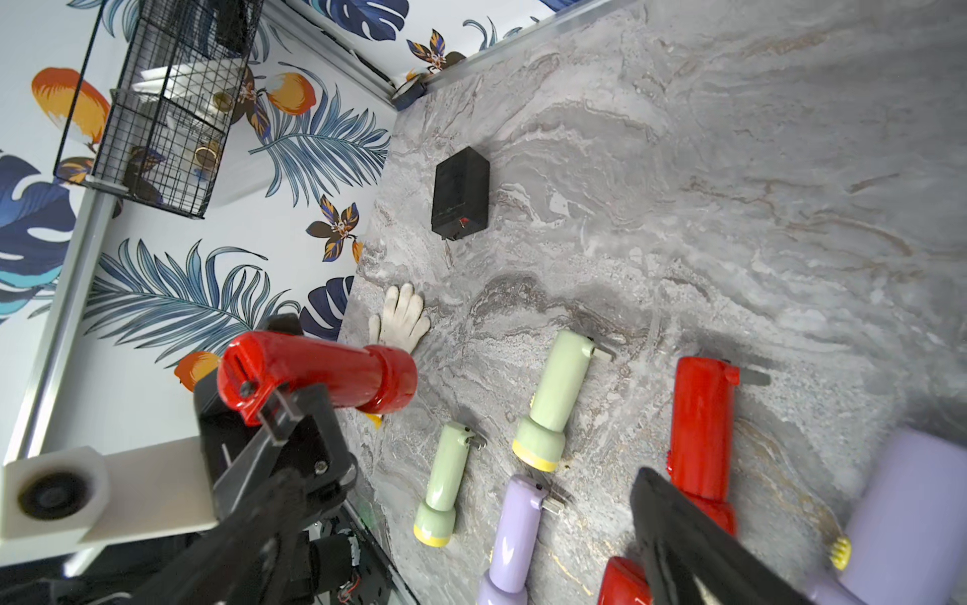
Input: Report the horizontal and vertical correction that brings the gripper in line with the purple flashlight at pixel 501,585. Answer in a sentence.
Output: Pointing the fingers straight at the purple flashlight at pixel 501,585 calls for a shift of 2.9 centimetres to the right and 27.3 centimetres down.
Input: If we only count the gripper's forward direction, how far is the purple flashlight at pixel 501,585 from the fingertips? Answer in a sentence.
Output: The purple flashlight at pixel 501,585 lies ahead of the gripper tips, along the gripper axis, by 10.6 centimetres.
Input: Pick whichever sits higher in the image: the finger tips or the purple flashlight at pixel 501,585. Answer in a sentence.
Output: The finger tips are higher in the image.
